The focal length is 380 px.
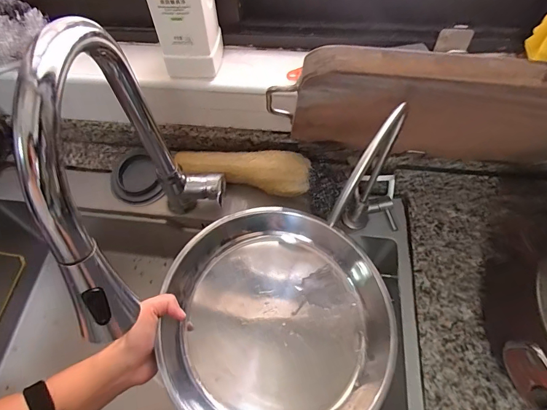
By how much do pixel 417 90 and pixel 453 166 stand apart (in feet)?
1.08

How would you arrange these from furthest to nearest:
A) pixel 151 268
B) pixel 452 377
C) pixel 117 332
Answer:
pixel 151 268, pixel 452 377, pixel 117 332

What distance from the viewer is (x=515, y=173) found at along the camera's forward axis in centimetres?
65.3

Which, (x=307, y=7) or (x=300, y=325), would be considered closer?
(x=300, y=325)

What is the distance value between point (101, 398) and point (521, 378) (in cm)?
46.3

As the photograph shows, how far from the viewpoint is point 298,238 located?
52.2 centimetres

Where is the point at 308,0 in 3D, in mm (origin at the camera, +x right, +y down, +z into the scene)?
(52, -314, 552)

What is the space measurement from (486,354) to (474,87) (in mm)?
368

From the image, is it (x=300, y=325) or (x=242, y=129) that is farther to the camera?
(x=242, y=129)

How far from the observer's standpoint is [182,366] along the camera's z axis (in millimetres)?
478

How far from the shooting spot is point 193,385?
18.45 inches

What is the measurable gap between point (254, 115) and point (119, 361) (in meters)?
0.39

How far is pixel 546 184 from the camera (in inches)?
25.04

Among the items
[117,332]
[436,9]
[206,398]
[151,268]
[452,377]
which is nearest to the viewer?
[117,332]

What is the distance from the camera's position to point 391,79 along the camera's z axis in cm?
34.8

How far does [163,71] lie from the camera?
586 mm

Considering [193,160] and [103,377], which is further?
[193,160]

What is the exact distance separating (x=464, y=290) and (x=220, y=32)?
0.52 m

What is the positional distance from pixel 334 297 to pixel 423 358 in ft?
0.48

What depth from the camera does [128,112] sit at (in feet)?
1.32

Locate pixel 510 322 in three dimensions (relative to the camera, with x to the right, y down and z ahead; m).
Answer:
(0.276, 0.135, 0.479)

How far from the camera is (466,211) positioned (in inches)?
24.56

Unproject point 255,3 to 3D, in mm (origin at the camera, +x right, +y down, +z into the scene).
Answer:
(-29, -315, 558)
